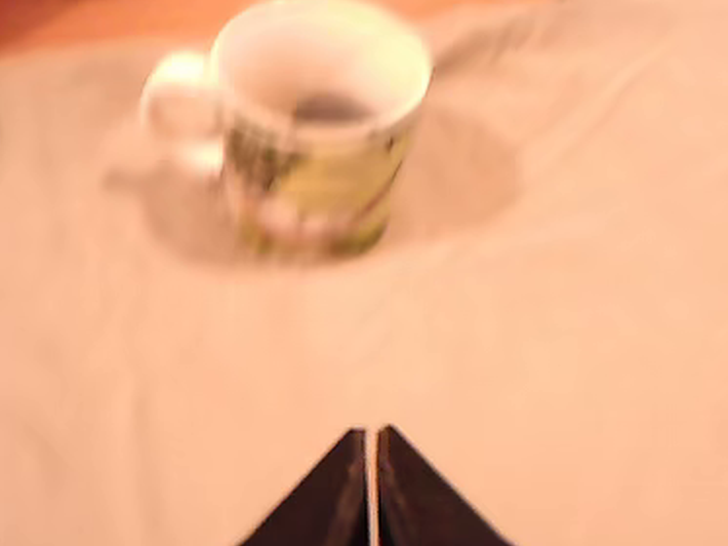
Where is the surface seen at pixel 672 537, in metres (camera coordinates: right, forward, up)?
(0.104, 0.304, -0.089)

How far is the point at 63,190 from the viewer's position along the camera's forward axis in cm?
37.3

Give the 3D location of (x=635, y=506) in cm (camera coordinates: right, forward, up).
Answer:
(9.3, 31.0, -8.1)

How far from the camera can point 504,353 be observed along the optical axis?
1.129 feet

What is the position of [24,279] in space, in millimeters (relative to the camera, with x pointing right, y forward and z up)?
(-133, 342, -3)

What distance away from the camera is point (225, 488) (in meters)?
0.298

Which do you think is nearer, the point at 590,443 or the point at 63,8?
the point at 590,443

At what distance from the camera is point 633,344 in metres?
0.354

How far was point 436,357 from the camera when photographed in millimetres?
339

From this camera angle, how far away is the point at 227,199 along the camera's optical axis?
1.247ft

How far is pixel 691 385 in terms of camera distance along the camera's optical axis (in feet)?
1.128

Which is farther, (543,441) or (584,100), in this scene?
(584,100)

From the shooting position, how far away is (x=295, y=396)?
1.059 ft

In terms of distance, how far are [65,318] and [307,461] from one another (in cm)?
10.9

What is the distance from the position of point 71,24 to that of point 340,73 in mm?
177

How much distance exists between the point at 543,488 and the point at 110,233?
0.198 metres

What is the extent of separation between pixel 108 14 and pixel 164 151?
0.113 metres

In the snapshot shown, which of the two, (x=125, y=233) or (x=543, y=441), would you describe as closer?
(x=543, y=441)

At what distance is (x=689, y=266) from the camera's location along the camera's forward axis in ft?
1.254

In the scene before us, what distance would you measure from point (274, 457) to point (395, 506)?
0.689ft

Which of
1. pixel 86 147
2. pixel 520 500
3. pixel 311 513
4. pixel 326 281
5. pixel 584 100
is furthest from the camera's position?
pixel 584 100

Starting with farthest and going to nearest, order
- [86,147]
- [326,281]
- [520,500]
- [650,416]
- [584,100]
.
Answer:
[584,100]
[86,147]
[326,281]
[650,416]
[520,500]

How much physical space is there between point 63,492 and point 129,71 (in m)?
0.208
